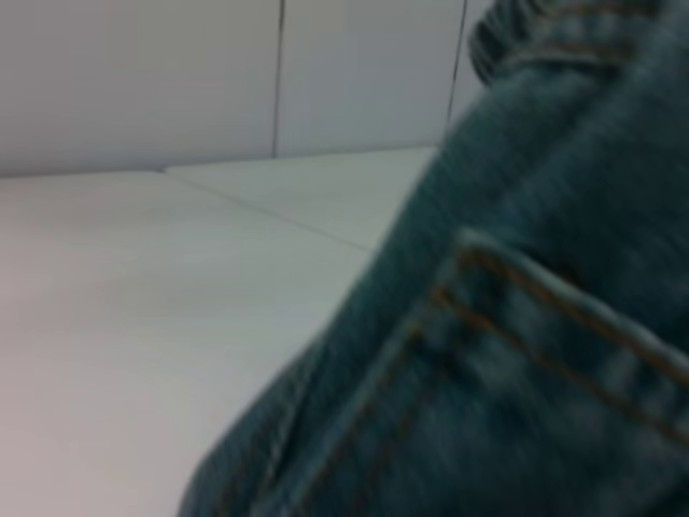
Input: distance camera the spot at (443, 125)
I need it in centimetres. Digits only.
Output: 117
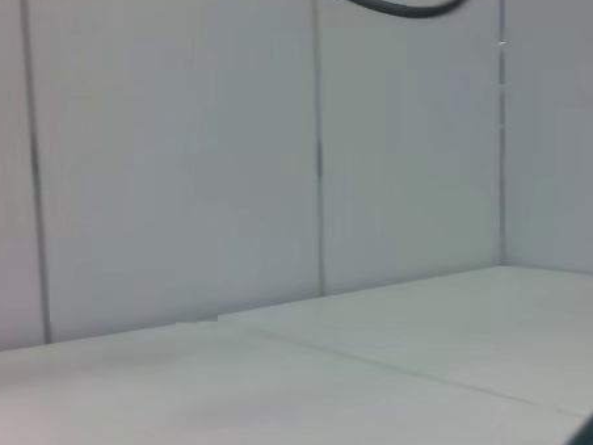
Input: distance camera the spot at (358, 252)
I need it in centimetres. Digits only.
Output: 113
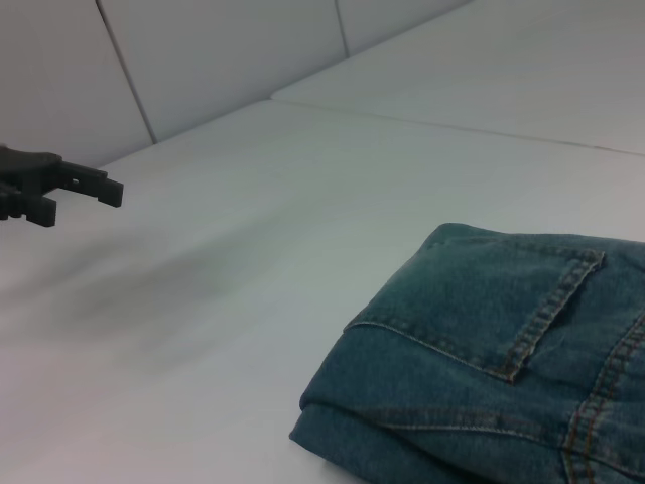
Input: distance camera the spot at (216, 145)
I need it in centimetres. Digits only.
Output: 87
